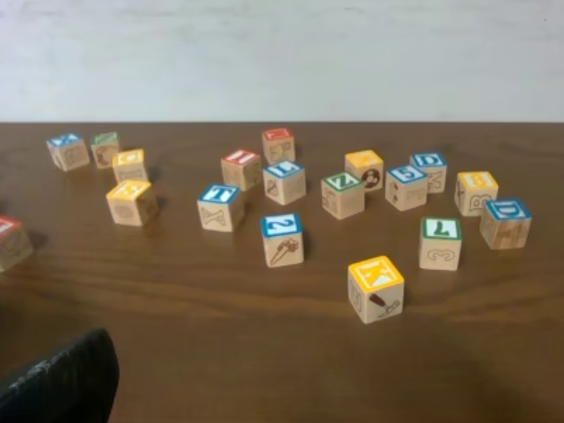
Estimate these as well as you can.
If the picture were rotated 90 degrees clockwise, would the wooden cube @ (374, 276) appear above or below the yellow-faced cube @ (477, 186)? Above.
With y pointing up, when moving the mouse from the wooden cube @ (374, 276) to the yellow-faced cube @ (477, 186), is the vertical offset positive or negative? Positive.
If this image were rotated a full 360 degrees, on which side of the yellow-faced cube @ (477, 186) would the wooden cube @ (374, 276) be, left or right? Left.
